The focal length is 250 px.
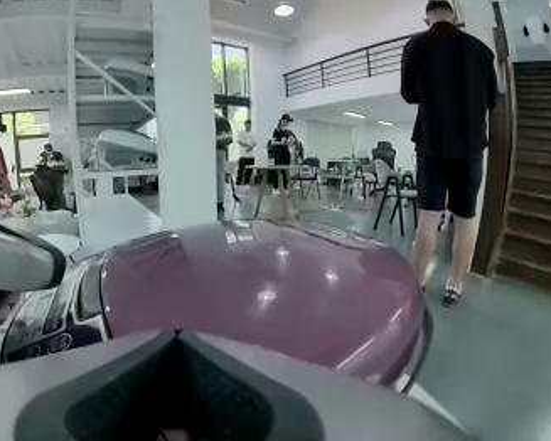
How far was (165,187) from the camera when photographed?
122.0cm

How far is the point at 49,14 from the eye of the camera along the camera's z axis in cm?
139.4

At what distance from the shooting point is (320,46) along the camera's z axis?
21.883 ft

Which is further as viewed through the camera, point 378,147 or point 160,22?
point 378,147

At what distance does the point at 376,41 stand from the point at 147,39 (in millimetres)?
6409

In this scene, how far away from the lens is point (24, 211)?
121.0 cm

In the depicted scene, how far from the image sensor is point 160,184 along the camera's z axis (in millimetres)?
1238

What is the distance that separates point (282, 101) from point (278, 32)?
2.085 metres

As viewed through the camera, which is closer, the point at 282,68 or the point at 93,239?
the point at 93,239

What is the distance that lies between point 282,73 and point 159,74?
7381 millimetres

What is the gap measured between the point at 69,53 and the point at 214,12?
6.252 m

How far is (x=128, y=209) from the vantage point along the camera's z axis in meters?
2.079

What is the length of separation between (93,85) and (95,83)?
56 millimetres

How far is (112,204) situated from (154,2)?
1912mm

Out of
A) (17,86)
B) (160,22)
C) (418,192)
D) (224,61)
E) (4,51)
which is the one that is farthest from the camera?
(224,61)

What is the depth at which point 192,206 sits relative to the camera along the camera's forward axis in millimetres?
1247

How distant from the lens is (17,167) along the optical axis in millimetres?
3754

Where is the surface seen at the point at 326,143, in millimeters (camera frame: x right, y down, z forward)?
(1562, -2240, 7731)

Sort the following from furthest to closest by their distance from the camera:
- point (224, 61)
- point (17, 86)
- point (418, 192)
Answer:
1. point (224, 61)
2. point (17, 86)
3. point (418, 192)

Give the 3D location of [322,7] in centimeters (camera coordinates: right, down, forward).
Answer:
(176.8, -586.5, 620.7)

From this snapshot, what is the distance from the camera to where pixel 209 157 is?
1.232 m

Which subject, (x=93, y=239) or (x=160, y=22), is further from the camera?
(x=93, y=239)

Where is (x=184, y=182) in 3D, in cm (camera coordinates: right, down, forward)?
(-44.3, -19.0, 119.9)
